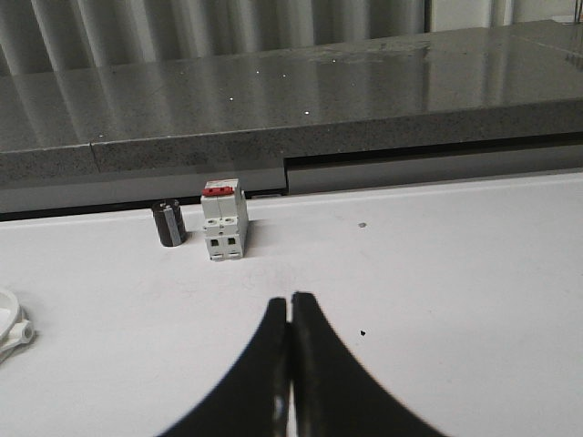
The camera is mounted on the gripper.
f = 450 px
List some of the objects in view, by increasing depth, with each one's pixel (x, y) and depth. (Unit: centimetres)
1. white plastic object: [223, 202]; 45.2 cm
2. small black cylinder: [167, 213]; 48.3 cm

